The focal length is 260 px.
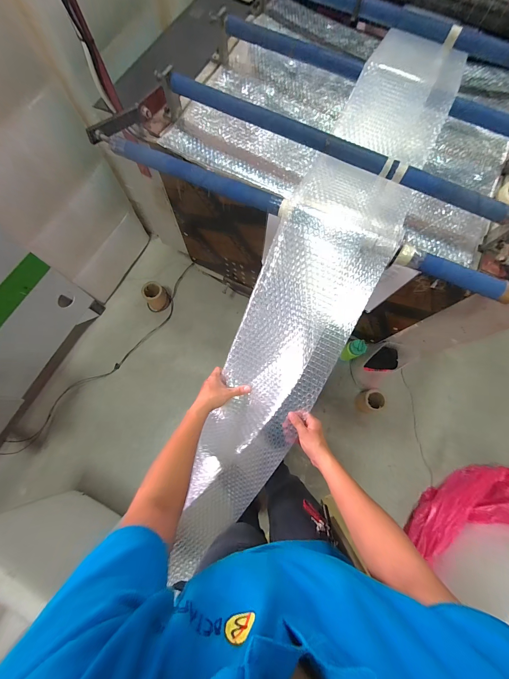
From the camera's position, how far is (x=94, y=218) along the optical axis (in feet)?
3.47

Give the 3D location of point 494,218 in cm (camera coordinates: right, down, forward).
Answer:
(50.1, -25.3, 53.4)

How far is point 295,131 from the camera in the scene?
0.59 m

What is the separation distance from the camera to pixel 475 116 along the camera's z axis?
1.992 feet

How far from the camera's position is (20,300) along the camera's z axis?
935mm

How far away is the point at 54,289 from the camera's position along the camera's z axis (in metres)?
1.05

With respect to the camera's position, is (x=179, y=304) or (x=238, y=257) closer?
(x=238, y=257)

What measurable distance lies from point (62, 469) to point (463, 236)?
5.381 feet

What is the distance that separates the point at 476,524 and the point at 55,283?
189.4 cm

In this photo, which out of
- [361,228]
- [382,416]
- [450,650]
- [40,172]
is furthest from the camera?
[382,416]

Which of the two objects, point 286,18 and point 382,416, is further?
point 382,416

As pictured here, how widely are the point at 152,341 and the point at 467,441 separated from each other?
157.6 cm

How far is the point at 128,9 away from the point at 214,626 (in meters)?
1.35

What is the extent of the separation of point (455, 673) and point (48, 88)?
1325mm

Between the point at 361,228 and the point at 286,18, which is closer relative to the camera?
the point at 361,228

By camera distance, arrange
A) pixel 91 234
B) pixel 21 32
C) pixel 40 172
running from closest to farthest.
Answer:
pixel 21 32 < pixel 40 172 < pixel 91 234

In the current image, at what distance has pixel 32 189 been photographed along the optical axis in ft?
2.69

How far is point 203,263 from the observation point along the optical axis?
118.7cm

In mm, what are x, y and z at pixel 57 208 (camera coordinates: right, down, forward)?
(-699, -466, 908)

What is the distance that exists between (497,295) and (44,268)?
135.1 cm

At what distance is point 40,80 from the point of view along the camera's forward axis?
2.353 ft

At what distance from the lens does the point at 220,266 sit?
112.7cm

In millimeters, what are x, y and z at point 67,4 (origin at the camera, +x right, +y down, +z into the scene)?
(-349, -624, 477)
